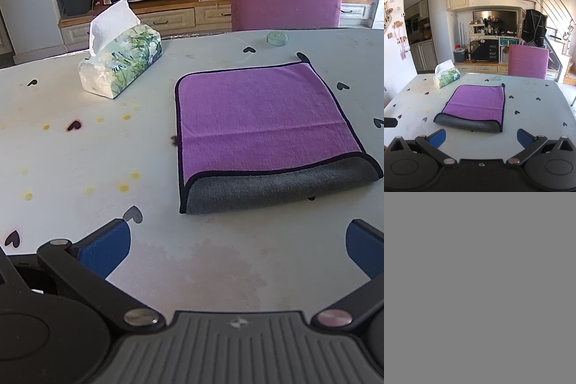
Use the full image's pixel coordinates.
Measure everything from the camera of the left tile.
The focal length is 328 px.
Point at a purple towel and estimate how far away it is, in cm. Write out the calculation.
Position in the image: (261, 116)
Edges: (177, 147), (351, 123)
Span in the image = sqrt((351 - 177)^2 + (147 - 123)^2) = 176 px
Physical span: about 29.7 cm
Depth = focal length * physical span / span in the image = 328 * 29.7 / 176 = 55.4 cm
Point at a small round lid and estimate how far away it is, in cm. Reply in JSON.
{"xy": [276, 39], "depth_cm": 73.6}
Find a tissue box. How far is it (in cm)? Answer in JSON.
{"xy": [120, 65], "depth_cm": 56.4}
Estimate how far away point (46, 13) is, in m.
1.864
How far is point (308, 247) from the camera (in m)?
0.394
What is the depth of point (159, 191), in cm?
44.9
